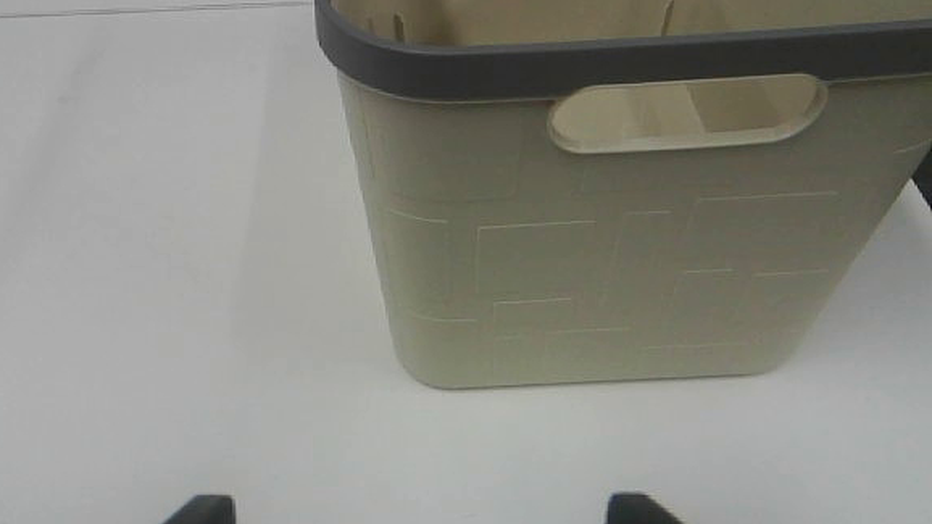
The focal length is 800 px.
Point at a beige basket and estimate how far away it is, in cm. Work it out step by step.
Pixel: (610, 210)
Opposite edges: (360, 187), (902, 187)
Apparent size = 902 - 360 = 542 px
Actual size: about 20.4 cm
Distance = focal length * actual size / apparent size = 800 * 20.4 / 542 = 30.1 cm
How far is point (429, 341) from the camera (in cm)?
38.1
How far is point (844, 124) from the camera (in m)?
0.278
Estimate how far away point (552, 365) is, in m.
0.398
